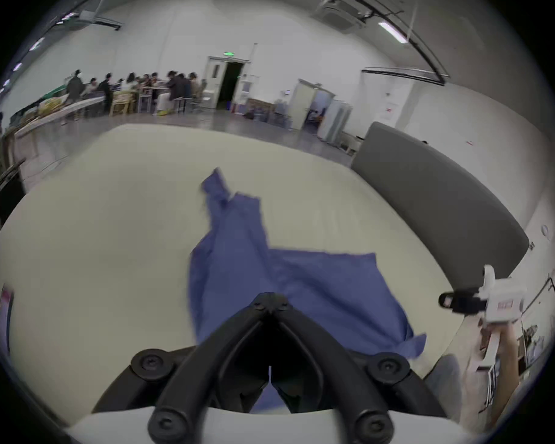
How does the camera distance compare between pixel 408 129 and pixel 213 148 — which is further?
pixel 408 129

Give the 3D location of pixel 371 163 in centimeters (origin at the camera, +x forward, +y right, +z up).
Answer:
(121.7, 77.0, 47.4)

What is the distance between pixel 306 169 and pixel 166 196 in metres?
0.83

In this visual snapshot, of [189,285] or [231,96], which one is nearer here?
[189,285]

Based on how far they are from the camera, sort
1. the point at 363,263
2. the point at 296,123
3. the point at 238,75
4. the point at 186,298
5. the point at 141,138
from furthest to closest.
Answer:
the point at 296,123 → the point at 238,75 → the point at 141,138 → the point at 363,263 → the point at 186,298

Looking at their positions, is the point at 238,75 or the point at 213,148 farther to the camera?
the point at 238,75

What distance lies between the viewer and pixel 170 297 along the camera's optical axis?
250 mm

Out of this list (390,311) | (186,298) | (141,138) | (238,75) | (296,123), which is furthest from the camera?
(296,123)

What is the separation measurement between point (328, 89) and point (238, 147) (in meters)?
7.33

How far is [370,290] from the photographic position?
399 mm

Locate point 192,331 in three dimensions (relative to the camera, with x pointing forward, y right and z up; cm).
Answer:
(22.3, -13.9, -18.1)

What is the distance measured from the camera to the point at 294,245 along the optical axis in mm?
467

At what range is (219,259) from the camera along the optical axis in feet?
1.16

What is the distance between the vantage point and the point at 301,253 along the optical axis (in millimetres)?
439

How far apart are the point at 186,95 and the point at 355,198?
5007 mm

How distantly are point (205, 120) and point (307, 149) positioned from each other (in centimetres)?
318.2

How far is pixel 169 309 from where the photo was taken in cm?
23.4

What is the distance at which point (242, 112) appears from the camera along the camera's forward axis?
5614 millimetres

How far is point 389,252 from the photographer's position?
23.98 inches

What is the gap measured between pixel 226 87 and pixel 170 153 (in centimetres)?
693.2

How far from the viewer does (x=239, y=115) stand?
5678 mm

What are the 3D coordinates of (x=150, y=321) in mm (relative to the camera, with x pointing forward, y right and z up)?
(202, -209, -165)

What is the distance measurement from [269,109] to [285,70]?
6.131 ft
